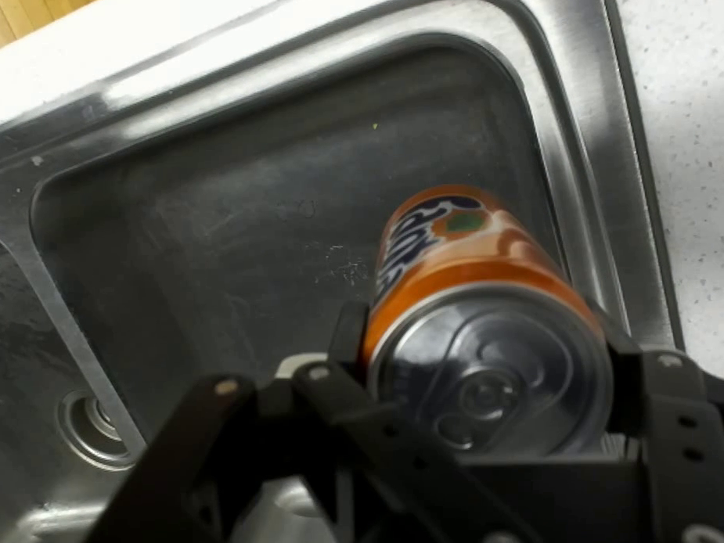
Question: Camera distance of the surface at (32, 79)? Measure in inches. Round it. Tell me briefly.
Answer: Close to 13 in.

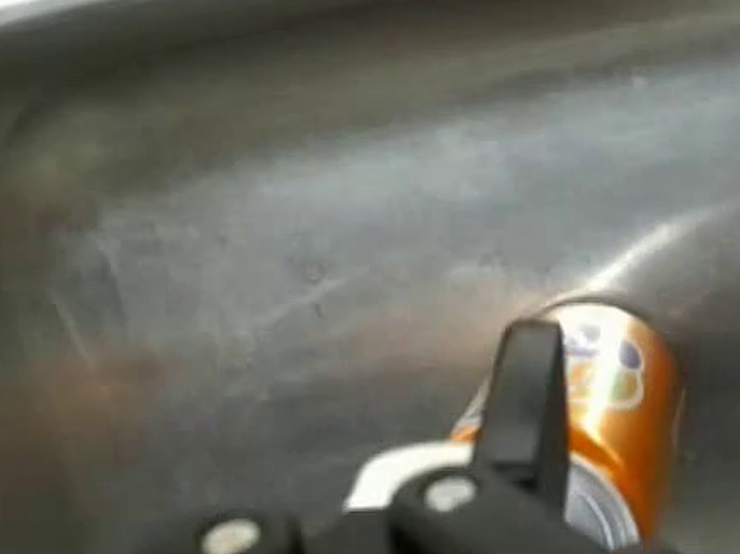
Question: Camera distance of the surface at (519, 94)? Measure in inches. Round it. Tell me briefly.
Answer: Close to 13 in.

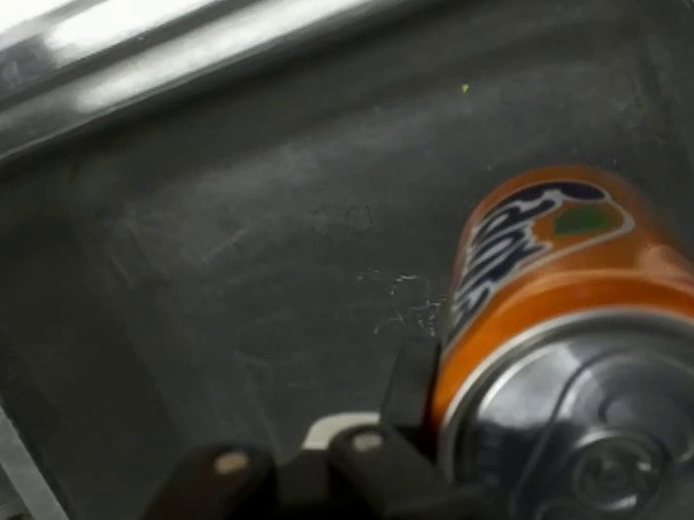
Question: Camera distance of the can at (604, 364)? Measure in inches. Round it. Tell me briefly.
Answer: Close to 5 in.

